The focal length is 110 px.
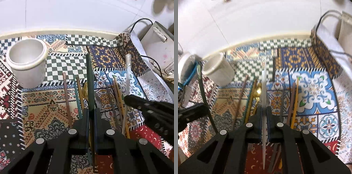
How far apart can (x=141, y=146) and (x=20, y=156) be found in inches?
3.25

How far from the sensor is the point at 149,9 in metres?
0.32

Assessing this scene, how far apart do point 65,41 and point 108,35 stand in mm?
194

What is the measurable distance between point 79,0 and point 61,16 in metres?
0.08

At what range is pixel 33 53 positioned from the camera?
0.688 feet

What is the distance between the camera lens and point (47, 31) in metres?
0.31

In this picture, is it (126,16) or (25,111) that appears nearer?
(25,111)

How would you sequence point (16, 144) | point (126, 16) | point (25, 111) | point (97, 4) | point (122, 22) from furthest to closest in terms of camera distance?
point (122, 22), point (126, 16), point (97, 4), point (25, 111), point (16, 144)

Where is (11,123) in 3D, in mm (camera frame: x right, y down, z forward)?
(-168, 80, 178)

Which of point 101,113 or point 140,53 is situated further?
point 140,53

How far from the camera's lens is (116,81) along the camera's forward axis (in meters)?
0.32

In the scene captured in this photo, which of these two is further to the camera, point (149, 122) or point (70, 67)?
point (70, 67)

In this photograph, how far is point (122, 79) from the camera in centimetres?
33.6

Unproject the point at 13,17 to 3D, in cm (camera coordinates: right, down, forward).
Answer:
(-23.9, -21.8, 21.7)

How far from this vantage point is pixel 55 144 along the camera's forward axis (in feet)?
0.22

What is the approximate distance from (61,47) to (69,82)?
0.14 meters

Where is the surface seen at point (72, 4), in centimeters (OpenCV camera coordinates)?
(-5.0, -26.4, 25.9)

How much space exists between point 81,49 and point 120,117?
0.26 meters

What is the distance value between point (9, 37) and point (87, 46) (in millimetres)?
293

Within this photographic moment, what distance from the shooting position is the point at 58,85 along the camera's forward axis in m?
0.26

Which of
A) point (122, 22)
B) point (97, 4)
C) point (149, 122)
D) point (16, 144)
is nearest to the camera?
point (149, 122)

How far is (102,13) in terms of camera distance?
12.48 inches

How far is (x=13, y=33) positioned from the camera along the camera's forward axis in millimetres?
259
